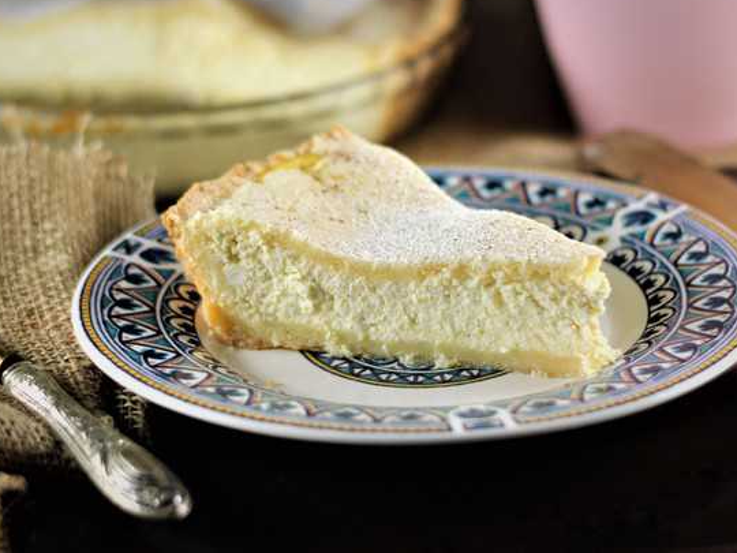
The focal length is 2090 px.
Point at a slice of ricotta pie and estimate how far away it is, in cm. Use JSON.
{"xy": [384, 264], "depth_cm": 60.0}
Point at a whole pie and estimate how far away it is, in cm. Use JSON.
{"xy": [157, 12], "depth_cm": 82.6}
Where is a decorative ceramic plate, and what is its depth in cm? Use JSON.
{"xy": [395, 399], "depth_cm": 57.9}
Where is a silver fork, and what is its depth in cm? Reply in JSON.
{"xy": [49, 403], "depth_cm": 57.8}
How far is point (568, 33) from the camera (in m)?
0.833
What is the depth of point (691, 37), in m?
0.806
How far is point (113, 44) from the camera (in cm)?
83.3
